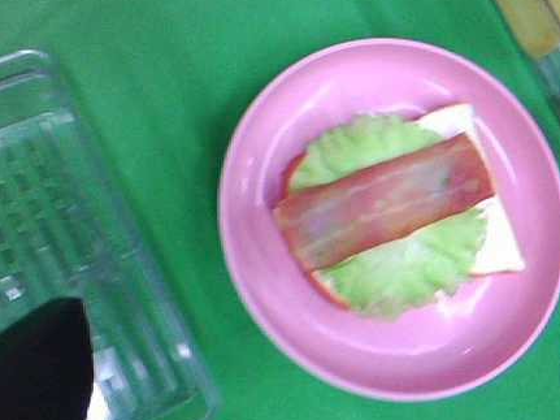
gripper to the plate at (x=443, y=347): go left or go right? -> right
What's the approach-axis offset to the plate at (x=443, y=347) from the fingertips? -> 214 mm
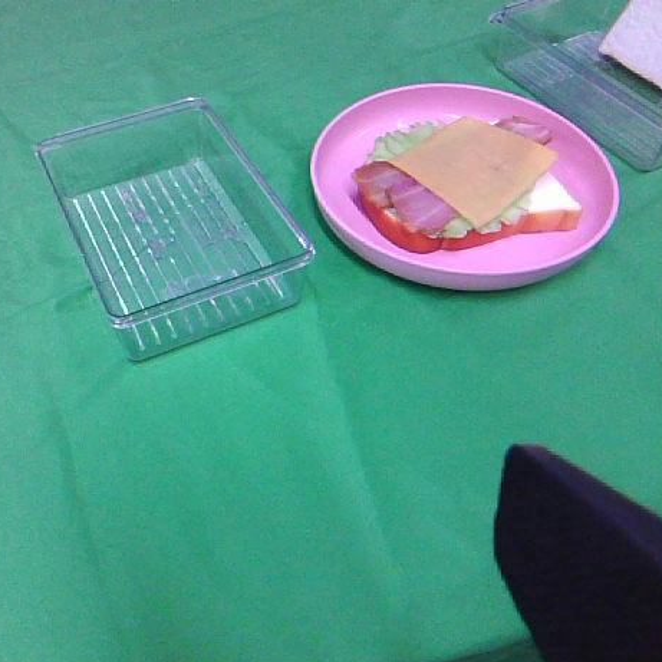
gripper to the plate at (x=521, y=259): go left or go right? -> right
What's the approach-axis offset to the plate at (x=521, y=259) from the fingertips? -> 357 mm
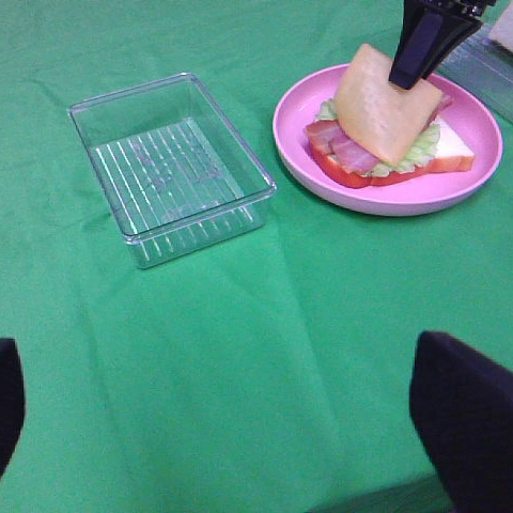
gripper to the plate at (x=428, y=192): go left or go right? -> right
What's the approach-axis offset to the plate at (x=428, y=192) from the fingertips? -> 357 mm
